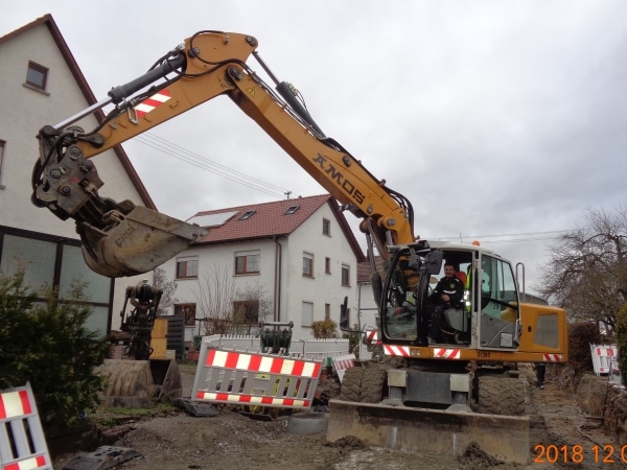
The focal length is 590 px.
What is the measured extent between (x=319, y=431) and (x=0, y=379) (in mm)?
4564

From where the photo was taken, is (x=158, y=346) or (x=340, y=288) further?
(x=340, y=288)

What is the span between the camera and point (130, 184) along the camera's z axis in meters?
14.8

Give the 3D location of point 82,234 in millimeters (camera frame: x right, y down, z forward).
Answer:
(-2303, -5, 5915)

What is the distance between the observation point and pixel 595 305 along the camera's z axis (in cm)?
2048

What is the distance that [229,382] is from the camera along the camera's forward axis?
28.8 feet

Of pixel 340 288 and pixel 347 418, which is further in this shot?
pixel 340 288

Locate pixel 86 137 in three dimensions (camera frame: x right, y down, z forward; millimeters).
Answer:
(-2367, -1018, 6190)

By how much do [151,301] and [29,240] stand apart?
7.59 feet

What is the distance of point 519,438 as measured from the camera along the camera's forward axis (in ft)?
21.1

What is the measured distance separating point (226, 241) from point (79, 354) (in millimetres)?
22572

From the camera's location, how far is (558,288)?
84.5 feet

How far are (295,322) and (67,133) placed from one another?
71.4ft

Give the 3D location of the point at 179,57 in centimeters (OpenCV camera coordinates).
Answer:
(-160, -211, 706)

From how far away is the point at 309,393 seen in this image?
9669 millimetres

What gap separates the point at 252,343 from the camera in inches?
657

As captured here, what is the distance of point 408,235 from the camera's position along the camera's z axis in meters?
8.83

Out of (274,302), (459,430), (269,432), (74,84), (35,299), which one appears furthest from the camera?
(274,302)

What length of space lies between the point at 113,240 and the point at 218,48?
3051 millimetres

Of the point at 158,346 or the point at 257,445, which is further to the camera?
the point at 158,346

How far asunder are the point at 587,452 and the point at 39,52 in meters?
13.4

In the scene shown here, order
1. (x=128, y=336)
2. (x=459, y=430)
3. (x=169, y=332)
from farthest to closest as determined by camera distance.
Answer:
1. (x=169, y=332)
2. (x=128, y=336)
3. (x=459, y=430)

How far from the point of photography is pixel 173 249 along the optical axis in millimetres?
6057
